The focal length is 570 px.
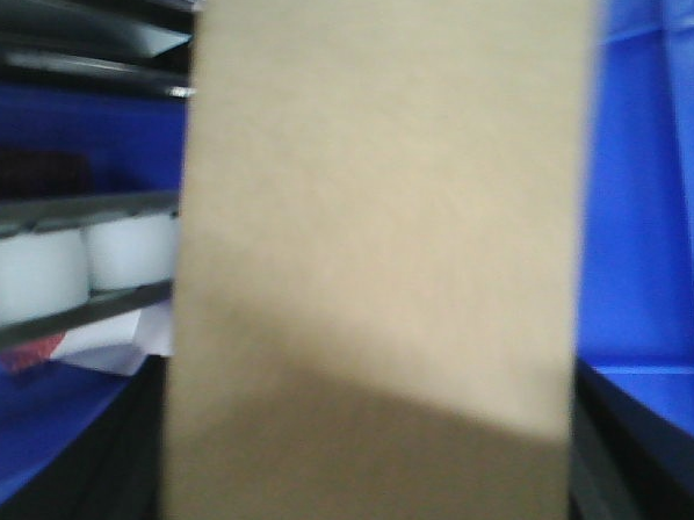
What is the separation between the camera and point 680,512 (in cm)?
6.5

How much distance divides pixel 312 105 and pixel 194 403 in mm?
44

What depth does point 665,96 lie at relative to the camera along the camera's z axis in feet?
0.755

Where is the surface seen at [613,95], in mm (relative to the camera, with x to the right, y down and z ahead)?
(112, -69, 239)

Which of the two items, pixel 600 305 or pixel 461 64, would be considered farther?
pixel 600 305

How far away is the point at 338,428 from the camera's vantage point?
0.254 ft

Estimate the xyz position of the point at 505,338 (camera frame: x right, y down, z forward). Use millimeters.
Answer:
(21, 10, 77)

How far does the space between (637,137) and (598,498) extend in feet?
0.647

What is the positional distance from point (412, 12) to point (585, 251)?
22.5 cm

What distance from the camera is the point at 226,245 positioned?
8.0cm

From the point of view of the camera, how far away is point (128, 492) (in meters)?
0.076

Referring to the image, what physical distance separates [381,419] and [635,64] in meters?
0.217

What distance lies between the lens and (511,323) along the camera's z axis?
0.077 metres

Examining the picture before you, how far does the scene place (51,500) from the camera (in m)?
0.070

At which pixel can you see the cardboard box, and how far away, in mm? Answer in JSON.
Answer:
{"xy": [378, 207], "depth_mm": 77}

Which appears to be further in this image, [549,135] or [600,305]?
[600,305]

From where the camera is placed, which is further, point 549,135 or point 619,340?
point 619,340

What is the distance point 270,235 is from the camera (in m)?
0.079
